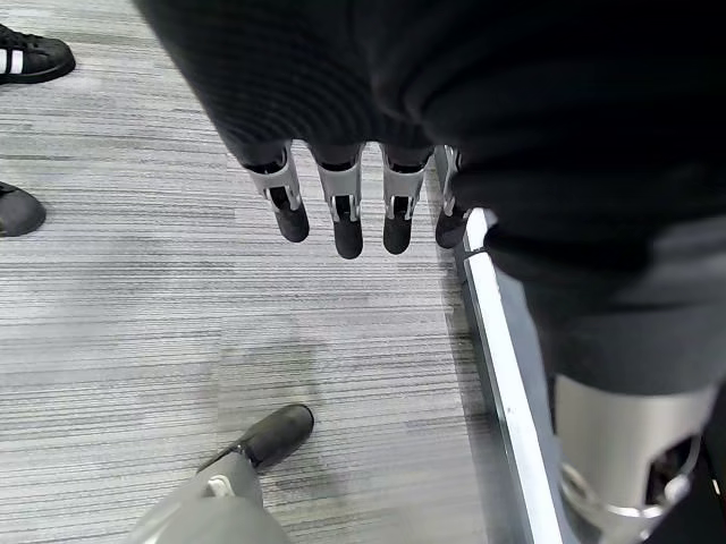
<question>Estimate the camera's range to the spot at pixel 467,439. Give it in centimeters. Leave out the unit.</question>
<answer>59.2</answer>
